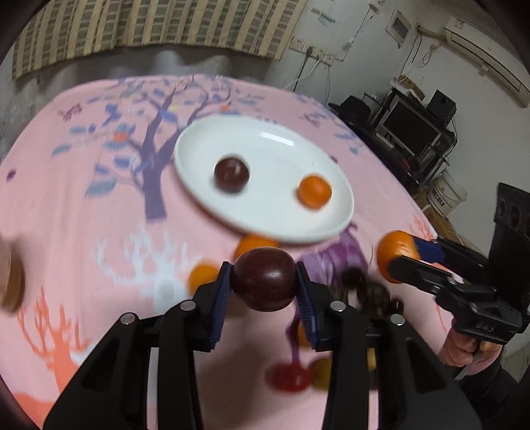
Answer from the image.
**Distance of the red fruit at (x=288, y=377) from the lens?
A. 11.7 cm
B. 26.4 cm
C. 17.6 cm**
A

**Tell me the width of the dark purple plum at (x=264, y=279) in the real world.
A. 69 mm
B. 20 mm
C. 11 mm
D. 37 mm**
D

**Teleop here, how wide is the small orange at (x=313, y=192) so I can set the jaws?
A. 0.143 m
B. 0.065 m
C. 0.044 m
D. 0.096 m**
C

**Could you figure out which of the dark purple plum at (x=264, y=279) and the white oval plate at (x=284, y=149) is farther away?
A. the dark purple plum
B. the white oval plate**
B

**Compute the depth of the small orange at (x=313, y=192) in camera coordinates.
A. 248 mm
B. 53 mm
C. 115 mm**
A

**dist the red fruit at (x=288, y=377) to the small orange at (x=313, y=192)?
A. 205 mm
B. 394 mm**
A

